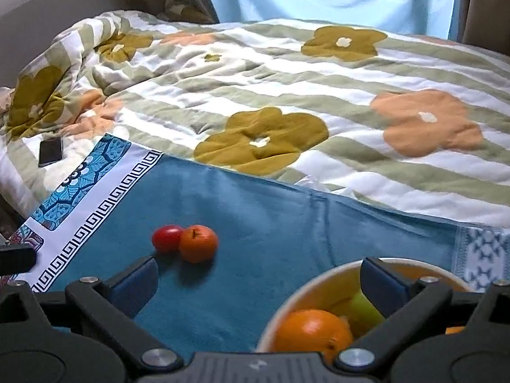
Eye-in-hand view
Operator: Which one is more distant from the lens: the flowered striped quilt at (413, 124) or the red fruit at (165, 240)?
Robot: flowered striped quilt
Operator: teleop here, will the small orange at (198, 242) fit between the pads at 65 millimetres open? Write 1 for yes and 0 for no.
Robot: 1
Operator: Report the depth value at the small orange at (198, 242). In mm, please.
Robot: 320
